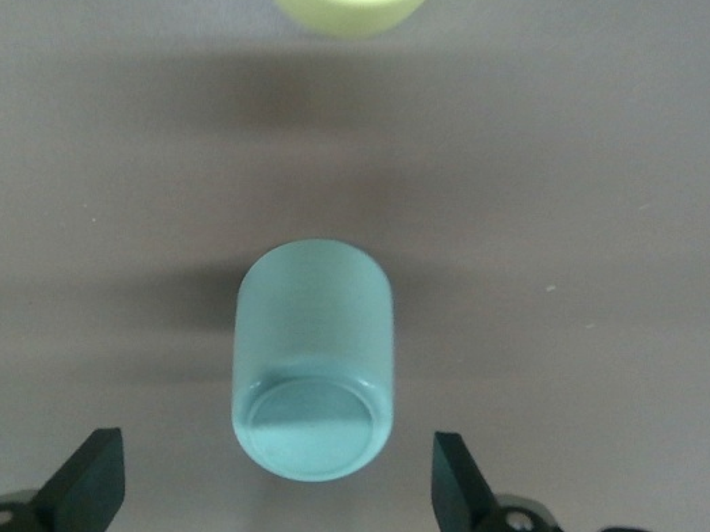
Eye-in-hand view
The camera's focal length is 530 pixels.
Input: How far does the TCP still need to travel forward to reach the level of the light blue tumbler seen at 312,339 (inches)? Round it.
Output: ~1 in.
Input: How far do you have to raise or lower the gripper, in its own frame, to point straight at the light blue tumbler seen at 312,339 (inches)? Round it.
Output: 1 in up.
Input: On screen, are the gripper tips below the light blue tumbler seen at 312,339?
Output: Yes.
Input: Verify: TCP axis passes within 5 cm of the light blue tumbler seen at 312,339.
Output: Yes.
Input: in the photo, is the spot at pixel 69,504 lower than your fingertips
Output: Yes.
